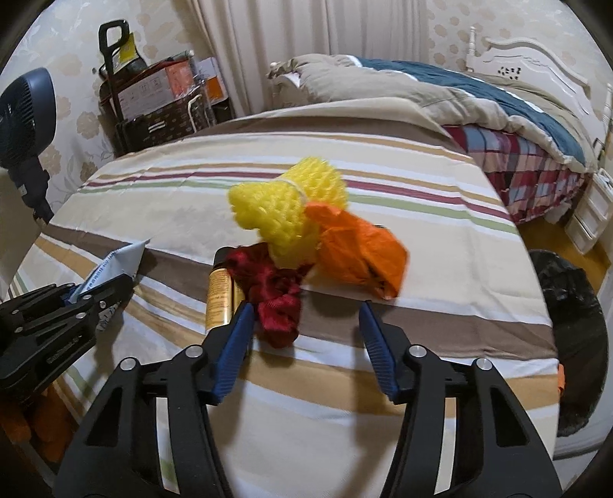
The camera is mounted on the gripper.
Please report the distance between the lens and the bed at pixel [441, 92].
0.337m.
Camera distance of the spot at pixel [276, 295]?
0.119m.
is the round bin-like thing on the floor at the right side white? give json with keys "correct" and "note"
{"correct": false, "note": "it's black, not white"}
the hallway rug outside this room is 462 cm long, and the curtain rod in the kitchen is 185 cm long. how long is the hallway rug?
462 cm
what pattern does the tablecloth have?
stripes
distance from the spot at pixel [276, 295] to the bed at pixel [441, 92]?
0.487m.
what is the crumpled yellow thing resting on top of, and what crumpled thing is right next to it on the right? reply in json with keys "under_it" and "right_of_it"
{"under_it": "a crumpled dark red thing", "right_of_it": "a crumpled orange thing"}
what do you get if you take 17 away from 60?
43
